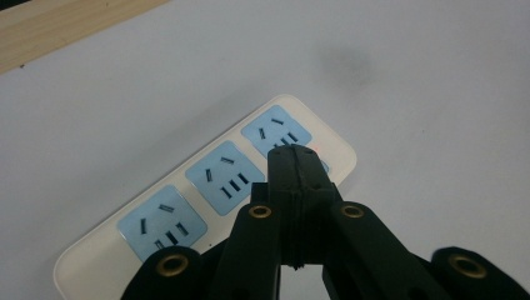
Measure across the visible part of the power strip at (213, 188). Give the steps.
Actual span ≈ 16.6 cm
Opposite edges: (54, 272), (330, 128)
Apparent span = √((330 - 54)² + (272 - 128)²) = 311 px
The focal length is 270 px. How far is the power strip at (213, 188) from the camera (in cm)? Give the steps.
Distance from the camera = focal length · actual span / apparent span = 270 · 16.6 / 311 = 14.4 cm
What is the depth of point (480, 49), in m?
0.282
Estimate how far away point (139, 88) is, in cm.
20.8
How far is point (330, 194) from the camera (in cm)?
7.9
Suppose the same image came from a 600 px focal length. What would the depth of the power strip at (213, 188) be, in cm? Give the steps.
Distance from the camera = focal length · actual span / apparent span = 600 · 16.6 / 311 = 32.0 cm
